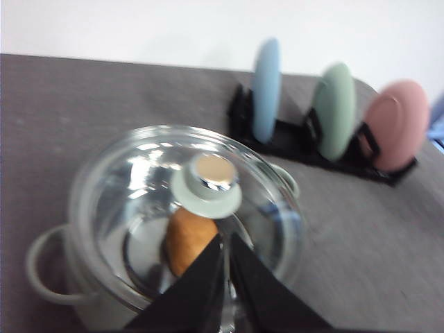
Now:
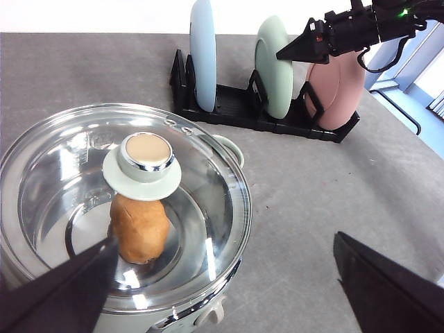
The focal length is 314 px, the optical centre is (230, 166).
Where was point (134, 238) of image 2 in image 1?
[187, 254]
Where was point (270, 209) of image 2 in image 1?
[316, 245]
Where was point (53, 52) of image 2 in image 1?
[129, 79]
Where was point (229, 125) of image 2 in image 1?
[280, 158]
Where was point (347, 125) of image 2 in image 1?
[403, 169]
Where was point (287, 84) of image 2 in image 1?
[345, 125]
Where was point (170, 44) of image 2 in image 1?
[232, 79]
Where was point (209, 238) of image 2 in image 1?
hidden
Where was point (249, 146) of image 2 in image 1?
[299, 180]
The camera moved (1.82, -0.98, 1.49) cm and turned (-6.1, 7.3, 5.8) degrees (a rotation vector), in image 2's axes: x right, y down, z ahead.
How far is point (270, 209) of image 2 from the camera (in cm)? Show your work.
In image 1: (316, 245)
Lens distortion: small
Without the rotation = (316, 245) rotated by (6.1, -7.3, -5.8) degrees = (279, 202)
Parallax in x = 279 - 270 = 9 px, too small to triangulate
Estimated depth ≈ 55.0 cm
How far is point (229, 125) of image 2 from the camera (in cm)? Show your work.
In image 1: (280, 158)
Lens distortion: small
Without the rotation = (280, 158) rotated by (6.1, -7.3, -5.8) degrees = (237, 122)
Parallax in x = 237 - 229 = 8 px, too small to triangulate
Estimated depth ≈ 66.6 cm
